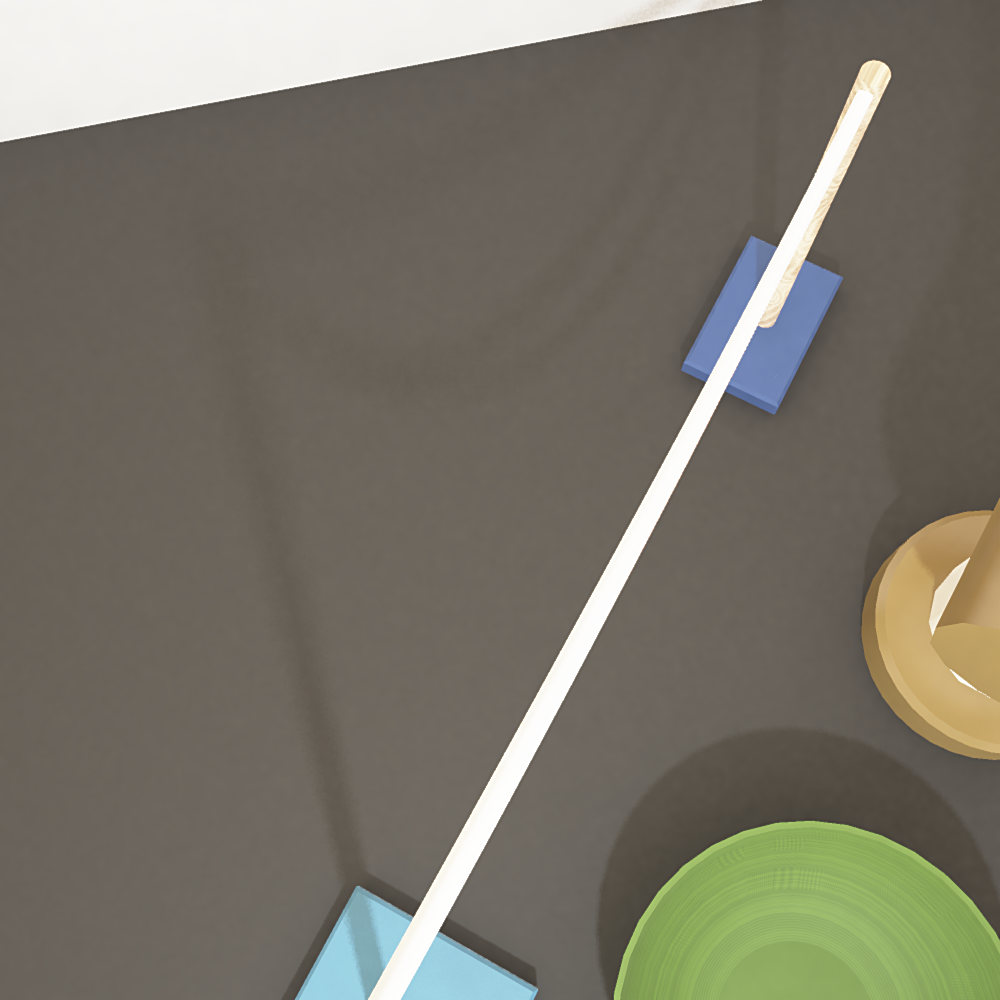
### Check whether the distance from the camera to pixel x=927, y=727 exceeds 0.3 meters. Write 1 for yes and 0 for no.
1

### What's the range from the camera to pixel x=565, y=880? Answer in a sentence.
Relative to the camera, pixel x=565, y=880 sits at a depth of 0.640 meters.

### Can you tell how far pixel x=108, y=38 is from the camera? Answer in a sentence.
Pixel x=108, y=38 appears at a camera distance of 0.716 meters.

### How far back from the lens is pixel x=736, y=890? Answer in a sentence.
Measured from the camera, pixel x=736, y=890 is 0.620 meters away.

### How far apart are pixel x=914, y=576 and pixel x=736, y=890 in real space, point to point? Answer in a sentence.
Pixel x=914, y=576 and pixel x=736, y=890 are 0.193 meters apart.

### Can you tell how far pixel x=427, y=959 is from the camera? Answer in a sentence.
In camera coordinates, pixel x=427, y=959 has a depth of 0.614 meters.

